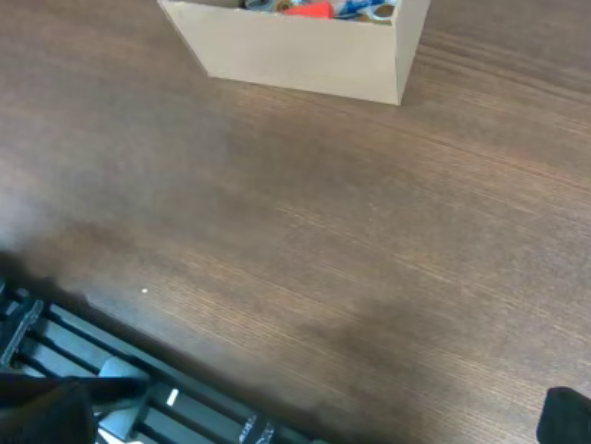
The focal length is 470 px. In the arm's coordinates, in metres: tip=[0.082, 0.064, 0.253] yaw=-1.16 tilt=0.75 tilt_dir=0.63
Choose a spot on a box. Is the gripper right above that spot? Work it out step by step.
Box: pixel (317, 55)
Going straight down, the gripper lands at: (390, 385)
Error right in the image ~ -0.044 m
Error up in the image ~ 0.246 m
Image right, in the arm's axes = (cos(yaw), sin(yaw)) = (cos(-1.16), sin(-1.16)) = (0.399, -0.917)
Image up, in the arm's axes = (-sin(yaw), cos(yaw)) = (0.917, 0.399)
Move = error right * image right + error up * image up = -0.044 * (0.399, -0.917) + 0.246 * (0.917, 0.399) = (0.208, 0.139) m
Goal = tip + move = (0.082, 0.064) + (0.208, 0.139) = (0.290, 0.203) m
Distance to move = sqrt(0.208**2 + 0.139**2) = 0.250 m
Lined up (within 0.02 m)? 0.250 >= 0.02, so no
